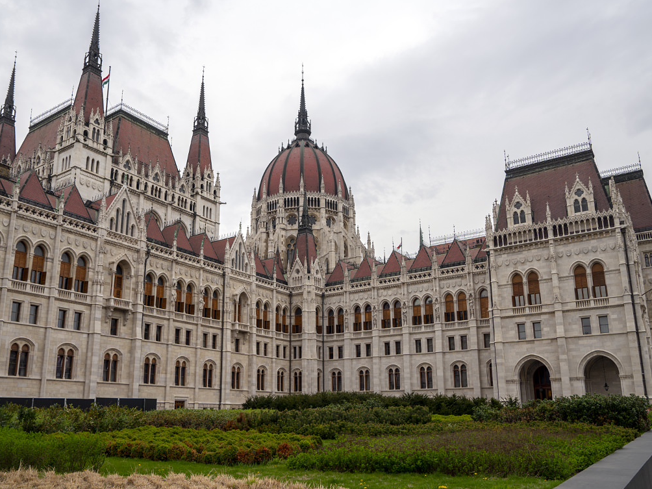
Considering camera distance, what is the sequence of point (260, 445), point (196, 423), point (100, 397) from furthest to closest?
point (100, 397) > point (196, 423) > point (260, 445)

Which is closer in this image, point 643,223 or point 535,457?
point 535,457

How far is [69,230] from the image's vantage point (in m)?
41.3

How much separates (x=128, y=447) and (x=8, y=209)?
984 inches

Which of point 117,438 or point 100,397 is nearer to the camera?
point 117,438

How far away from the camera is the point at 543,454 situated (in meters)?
14.9

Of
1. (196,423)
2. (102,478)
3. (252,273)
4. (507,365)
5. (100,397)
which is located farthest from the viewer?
(252,273)

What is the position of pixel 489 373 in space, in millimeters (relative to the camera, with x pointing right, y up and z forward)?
(14729, -11639, 51810)

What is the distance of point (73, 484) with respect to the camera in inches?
471

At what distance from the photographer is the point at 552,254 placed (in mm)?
48183

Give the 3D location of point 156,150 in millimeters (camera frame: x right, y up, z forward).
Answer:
(-19996, 11040, 66265)

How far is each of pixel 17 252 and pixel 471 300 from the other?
125 feet

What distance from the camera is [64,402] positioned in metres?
37.1

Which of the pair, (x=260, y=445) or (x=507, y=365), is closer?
(x=260, y=445)

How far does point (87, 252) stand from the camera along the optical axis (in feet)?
139

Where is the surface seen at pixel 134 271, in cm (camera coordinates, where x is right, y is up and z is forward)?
(-1548, -221, 4536)

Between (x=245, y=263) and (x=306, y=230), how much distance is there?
1433 cm

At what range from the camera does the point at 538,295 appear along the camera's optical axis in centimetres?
4891

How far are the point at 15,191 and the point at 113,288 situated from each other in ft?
33.8

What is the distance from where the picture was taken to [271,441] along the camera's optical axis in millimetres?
20169

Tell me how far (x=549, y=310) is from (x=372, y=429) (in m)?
28.5

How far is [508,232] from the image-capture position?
51256mm

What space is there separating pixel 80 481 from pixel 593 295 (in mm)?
43351
